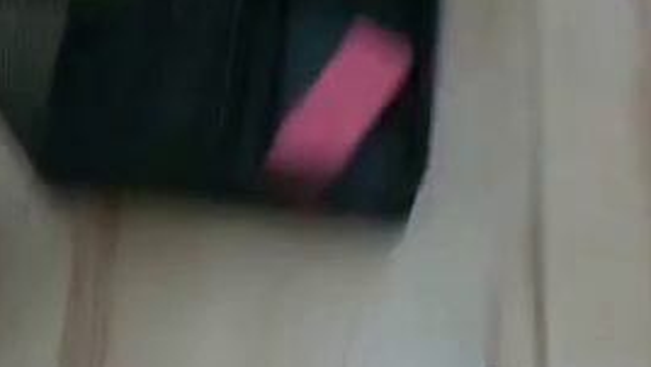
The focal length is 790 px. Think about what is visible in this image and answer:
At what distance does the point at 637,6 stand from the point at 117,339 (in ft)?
0.62

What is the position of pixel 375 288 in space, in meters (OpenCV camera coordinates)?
(0.014, 0.028, 0.210)

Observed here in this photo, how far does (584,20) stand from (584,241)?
0.243 feet

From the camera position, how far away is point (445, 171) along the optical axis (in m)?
0.23

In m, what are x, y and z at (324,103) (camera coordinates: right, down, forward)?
(0.000, -0.021, 0.214)

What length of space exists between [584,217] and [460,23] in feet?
0.23

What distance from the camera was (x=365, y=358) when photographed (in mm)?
202

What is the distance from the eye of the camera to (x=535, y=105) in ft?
0.78

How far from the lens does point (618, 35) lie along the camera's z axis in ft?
0.81

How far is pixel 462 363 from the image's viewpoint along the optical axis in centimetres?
20.3

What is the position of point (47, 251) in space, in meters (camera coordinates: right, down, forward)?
(-0.073, 0.018, 0.209)

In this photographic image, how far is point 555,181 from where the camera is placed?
0.742 feet

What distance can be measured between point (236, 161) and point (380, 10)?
0.07 meters

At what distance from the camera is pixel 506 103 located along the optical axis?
0.774 ft

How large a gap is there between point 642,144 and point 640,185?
1.4 centimetres

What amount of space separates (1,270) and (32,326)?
0.058ft

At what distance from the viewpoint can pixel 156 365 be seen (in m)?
0.20

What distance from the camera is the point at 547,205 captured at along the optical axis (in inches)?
8.78
